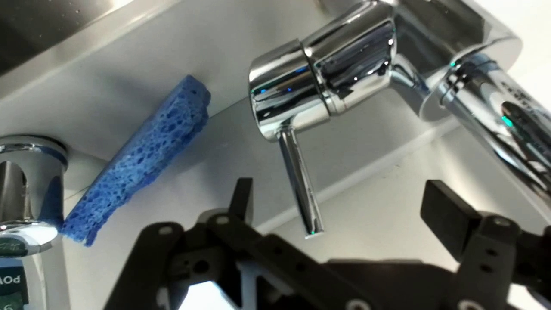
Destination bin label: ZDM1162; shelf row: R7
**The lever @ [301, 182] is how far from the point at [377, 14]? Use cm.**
9.3 cm.

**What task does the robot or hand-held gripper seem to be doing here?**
Operating the faucet handle

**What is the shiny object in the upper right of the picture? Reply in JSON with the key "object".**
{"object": "faucet"}

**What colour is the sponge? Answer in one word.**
Blue

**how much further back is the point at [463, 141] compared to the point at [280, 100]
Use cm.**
6.4 cm.

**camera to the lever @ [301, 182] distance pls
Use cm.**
15.4 cm.

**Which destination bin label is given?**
ZDM1162

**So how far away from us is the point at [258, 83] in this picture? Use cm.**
16.4 cm.

